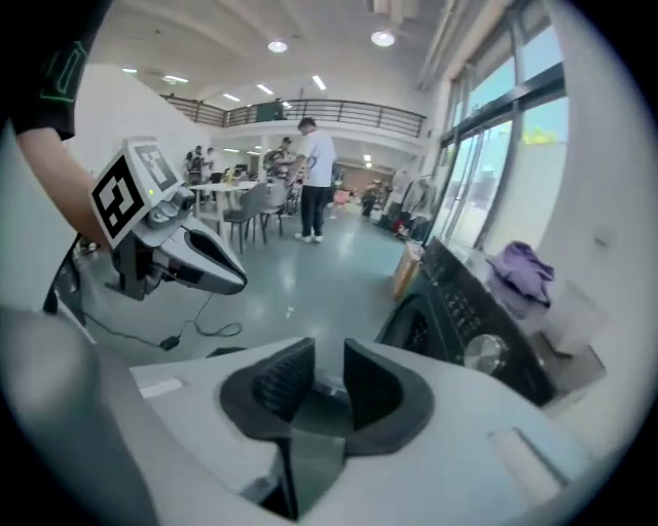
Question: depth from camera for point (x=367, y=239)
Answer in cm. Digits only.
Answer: 299.3

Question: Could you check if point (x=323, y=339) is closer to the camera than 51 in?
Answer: Yes.

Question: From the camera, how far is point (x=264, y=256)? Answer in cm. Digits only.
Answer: 174.6

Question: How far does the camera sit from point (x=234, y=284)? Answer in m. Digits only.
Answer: 0.165

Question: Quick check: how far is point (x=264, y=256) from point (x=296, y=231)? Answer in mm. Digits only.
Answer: 1016

